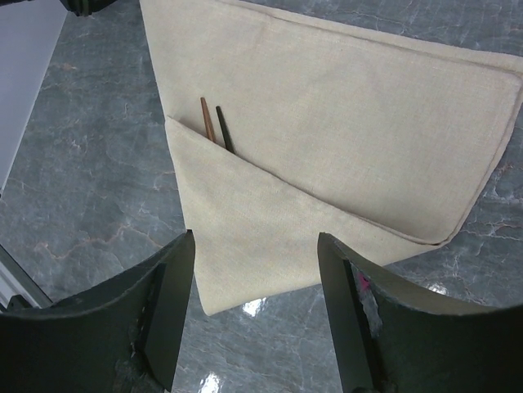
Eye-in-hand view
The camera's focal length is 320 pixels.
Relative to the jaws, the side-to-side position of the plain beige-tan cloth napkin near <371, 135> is 10.8 centimeters to the right.
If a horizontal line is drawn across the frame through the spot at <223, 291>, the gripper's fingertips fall above it.
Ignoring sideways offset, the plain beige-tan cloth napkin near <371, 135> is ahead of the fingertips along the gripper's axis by 15.8 centimeters.
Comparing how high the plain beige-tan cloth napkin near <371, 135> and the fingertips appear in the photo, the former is higher.
